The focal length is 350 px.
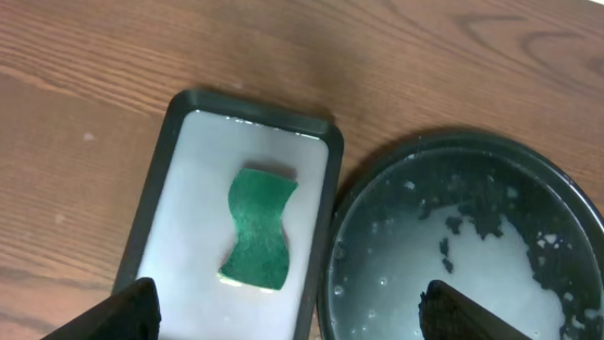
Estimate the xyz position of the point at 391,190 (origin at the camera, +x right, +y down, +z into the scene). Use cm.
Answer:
(10.2, 2.3, 40.9)

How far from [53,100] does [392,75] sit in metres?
0.40

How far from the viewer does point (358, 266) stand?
1.266 ft

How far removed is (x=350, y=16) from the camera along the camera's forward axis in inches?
17.96

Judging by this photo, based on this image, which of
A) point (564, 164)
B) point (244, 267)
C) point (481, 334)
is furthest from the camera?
point (564, 164)

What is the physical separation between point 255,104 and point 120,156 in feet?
0.52

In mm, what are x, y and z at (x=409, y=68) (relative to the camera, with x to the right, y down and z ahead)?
(135, -129, 452)

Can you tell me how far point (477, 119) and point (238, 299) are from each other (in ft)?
1.17

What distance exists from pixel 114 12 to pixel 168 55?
0.09 meters

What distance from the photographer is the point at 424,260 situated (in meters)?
0.40

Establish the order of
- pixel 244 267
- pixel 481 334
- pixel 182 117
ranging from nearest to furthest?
pixel 481 334
pixel 244 267
pixel 182 117

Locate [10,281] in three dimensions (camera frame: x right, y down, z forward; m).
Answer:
(-0.291, 0.111, 0.338)

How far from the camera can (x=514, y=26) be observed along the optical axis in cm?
48.8

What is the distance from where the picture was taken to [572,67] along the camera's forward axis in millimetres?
487

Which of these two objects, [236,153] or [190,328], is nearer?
[190,328]

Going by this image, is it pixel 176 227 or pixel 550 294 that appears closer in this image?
pixel 176 227

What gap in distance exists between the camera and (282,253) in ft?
1.17

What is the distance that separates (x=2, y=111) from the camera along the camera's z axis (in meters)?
0.37

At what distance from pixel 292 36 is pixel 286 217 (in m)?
0.22

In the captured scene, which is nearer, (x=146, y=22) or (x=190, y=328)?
(x=190, y=328)

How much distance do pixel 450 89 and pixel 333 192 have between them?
207 millimetres

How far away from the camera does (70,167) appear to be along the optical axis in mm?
369

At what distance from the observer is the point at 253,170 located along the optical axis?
363 mm
